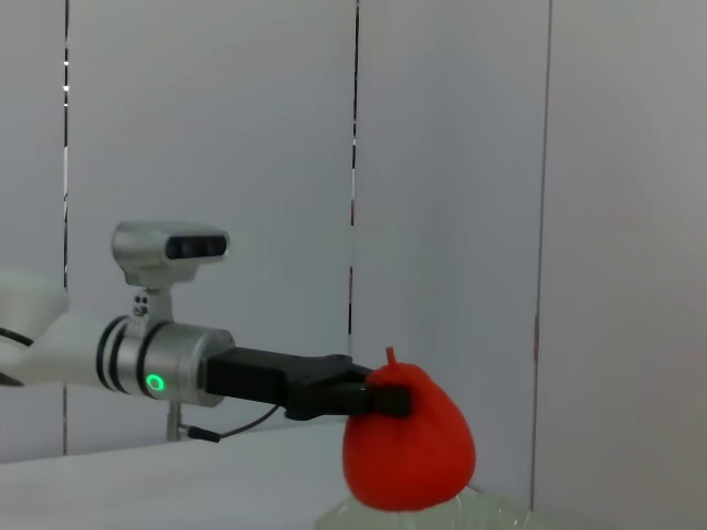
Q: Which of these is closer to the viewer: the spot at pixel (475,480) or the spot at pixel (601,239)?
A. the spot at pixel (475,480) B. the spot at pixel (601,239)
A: B
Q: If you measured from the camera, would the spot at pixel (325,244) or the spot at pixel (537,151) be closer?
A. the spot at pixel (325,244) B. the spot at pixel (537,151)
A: B
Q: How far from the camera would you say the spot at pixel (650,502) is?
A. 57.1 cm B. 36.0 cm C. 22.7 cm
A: A
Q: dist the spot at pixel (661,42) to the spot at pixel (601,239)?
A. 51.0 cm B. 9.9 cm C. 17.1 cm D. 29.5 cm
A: C
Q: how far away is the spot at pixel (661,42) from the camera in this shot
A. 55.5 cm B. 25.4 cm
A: A
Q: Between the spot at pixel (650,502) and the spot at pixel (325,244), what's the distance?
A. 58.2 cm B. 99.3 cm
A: A
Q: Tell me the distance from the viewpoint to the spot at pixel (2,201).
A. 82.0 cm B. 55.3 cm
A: A
